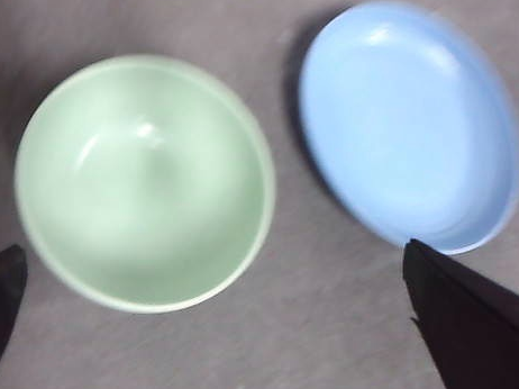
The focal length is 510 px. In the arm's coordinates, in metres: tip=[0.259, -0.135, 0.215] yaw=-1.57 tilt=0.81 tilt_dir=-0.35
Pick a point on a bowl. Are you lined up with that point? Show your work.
Bowl: at (144, 182)
Spot straight below the gripper: (120, 303)
Error right in the picture ≈ 0.019 m
Error up in the picture ≈ 0.077 m
Picture right, in the arm's axes = (cos(yaw), sin(yaw)) = (cos(-1.57), sin(-1.57)) = (0.001, -1.000)
Picture up, in the arm's axes = (-sin(yaw), cos(yaw)) = (1.000, 0.001)
Move = error right × picture right + error up × picture up = 0.019 × (0.001, -1.000) + 0.077 × (1.000, 0.001) = (0.077, -0.019) m
New position = tip + move = (0.259, -0.135) + (0.077, -0.019) = (0.336, -0.154) m
Distance to move = √(0.077² + (-0.019)²) = 0.079 m
Lined up (within 0.02 m)? 0.079 ≥ 0.02, so no
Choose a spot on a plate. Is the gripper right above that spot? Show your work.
Plate: at (411, 126)
Spot straight below the gripper: (120, 303)
Error right in the picture ≈ 0.231 m
Error up in the picture ≈ 0.143 m
Picture right, in the arm's axes = (cos(yaw), sin(yaw)) = (cos(-1.57), sin(-1.57)) = (0.001, -1.000)
Picture up, in the arm's axes = (-sin(yaw), cos(yaw)) = (1.000, 0.001)
Move = error right × picture right + error up × picture up = 0.231 × (0.001, -1.000) + 0.143 × (1.000, 0.001) = (0.143, -0.231) m
New position = tip + move = (0.259, -0.135) + (0.143, -0.231) = (0.402, -0.366) m
Distance to move = √(0.143² + (-0.231)²) = 0.272 m
Lined up (within 0.02 m)? 0.272 ≥ 0.02, so no
